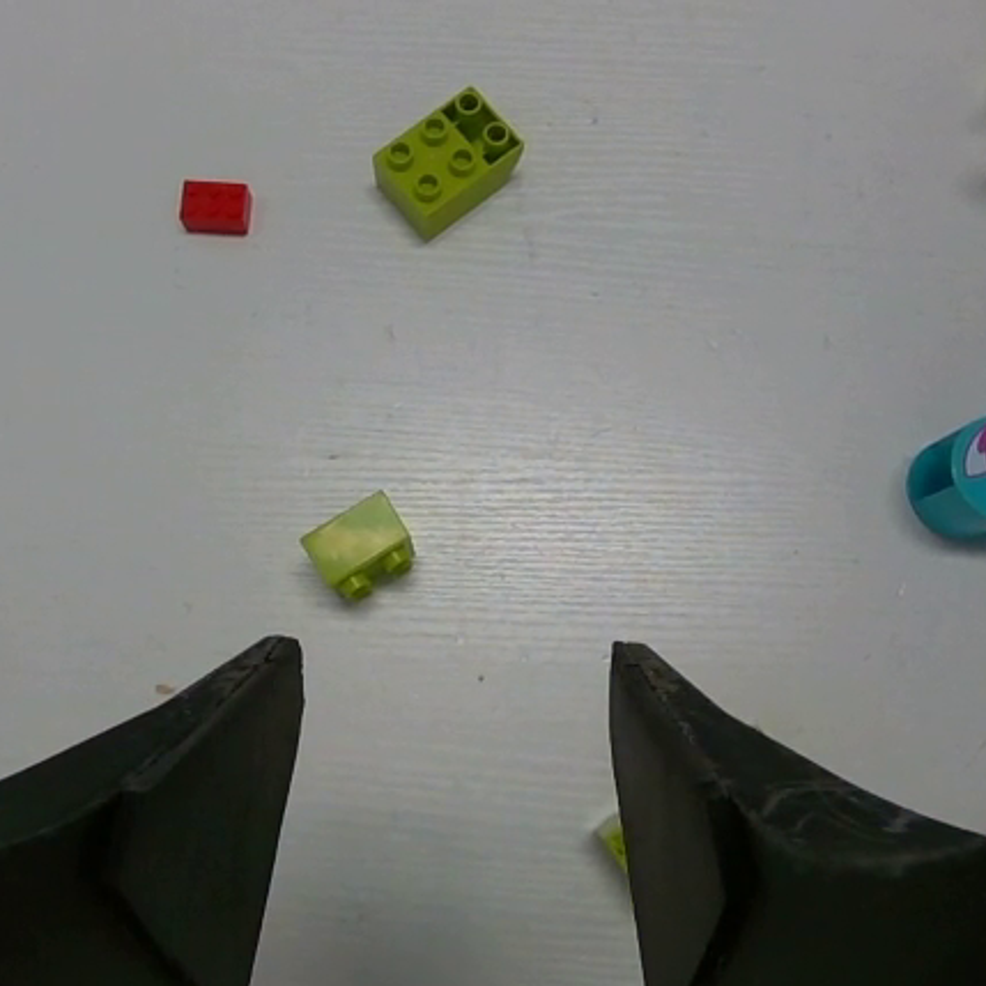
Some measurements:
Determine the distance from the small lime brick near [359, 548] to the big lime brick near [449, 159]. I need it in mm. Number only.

148

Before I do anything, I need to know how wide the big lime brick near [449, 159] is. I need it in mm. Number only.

50

